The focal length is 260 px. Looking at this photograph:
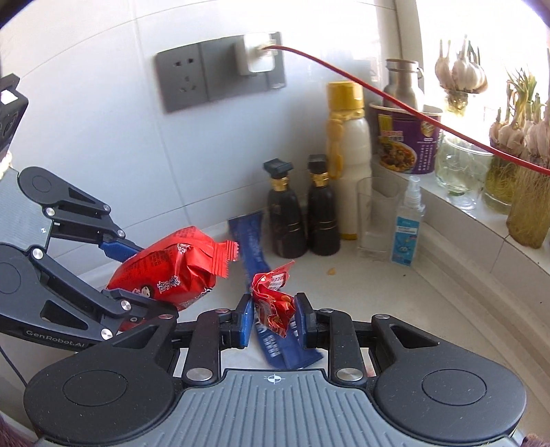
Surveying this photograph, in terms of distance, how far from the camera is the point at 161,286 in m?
0.15

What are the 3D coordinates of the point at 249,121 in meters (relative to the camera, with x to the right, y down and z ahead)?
(-0.039, -0.172, 0.350)

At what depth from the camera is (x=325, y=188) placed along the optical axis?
358 mm

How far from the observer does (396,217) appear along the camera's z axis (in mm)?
321

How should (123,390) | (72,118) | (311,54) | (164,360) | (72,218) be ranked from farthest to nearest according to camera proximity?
(311,54), (72,118), (72,218), (164,360), (123,390)

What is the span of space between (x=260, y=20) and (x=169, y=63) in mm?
143

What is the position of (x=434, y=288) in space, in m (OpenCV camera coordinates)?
(0.227, 0.071, 0.313)

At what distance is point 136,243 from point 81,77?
277 mm

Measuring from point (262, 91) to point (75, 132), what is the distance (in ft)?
0.92

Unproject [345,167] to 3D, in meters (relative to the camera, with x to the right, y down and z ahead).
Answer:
(0.100, -0.102, 0.352)

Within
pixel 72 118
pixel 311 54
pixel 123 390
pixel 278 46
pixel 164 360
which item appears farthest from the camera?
pixel 311 54

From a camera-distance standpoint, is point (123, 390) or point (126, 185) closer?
point (123, 390)

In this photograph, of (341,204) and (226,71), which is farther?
(341,204)

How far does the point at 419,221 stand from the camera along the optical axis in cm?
29.9

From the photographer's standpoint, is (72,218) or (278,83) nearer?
(72,218)

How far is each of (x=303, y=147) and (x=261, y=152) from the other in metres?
0.07

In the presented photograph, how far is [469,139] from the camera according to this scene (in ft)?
0.46

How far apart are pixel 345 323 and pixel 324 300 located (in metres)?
0.26

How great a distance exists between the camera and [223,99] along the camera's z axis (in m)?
0.32

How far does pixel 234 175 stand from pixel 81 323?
32.4cm

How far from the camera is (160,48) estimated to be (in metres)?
0.25

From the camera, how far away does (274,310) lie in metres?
0.13

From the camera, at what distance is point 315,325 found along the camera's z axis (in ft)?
0.31
